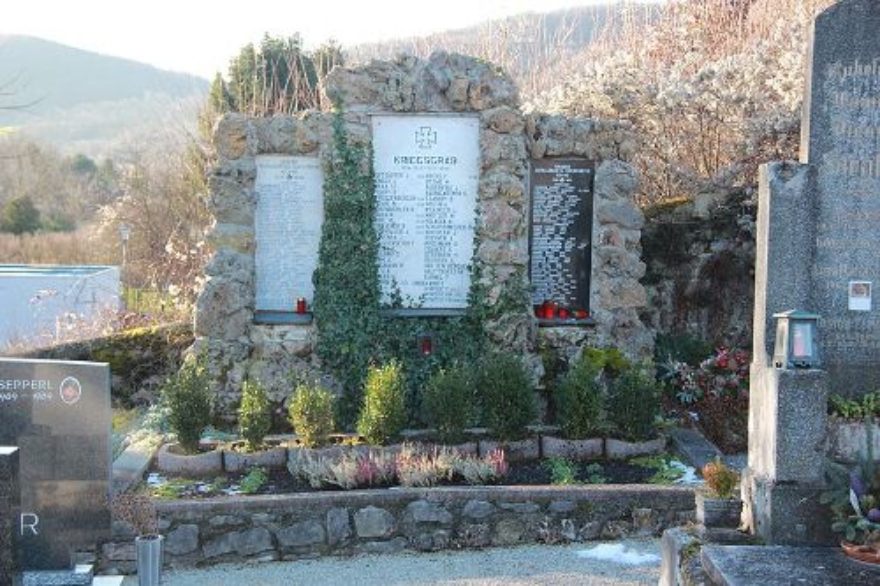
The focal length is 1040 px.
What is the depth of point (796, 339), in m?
5.78
